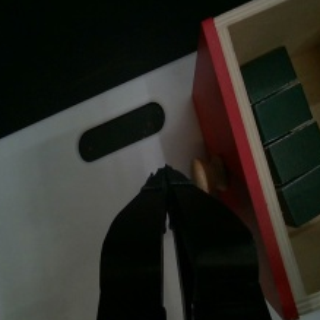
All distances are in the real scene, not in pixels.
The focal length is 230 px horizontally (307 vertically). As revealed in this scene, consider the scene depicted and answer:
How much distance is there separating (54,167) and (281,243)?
7.48 inches

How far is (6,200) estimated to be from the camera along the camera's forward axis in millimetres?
214

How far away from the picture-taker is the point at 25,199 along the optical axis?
213 mm

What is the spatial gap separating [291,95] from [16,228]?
245 mm

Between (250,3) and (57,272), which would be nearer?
(250,3)

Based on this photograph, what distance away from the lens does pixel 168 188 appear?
0.397ft

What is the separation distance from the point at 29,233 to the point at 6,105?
0.098 meters

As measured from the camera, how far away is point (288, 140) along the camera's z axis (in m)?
0.155

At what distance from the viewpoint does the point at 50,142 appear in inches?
8.54

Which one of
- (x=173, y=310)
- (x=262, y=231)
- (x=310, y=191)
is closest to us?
(x=262, y=231)

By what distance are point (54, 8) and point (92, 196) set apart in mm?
151

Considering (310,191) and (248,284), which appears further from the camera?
(310,191)

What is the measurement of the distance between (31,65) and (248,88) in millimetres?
205

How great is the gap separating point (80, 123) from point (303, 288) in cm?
19.2

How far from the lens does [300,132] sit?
0.155 m

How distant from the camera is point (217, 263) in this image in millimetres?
72

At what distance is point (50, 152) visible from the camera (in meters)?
0.216

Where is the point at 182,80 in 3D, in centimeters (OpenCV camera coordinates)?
(2.0, -5.5, 21.6)

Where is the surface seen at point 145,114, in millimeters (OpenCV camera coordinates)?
(-14, -32, 214)

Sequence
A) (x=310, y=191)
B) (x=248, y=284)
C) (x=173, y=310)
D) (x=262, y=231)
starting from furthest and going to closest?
(x=173, y=310) → (x=310, y=191) → (x=262, y=231) → (x=248, y=284)

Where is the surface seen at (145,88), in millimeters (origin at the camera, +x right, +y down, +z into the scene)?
(-14, -51, 217)

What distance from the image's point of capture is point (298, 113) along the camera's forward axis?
15.8cm

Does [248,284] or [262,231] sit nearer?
[248,284]
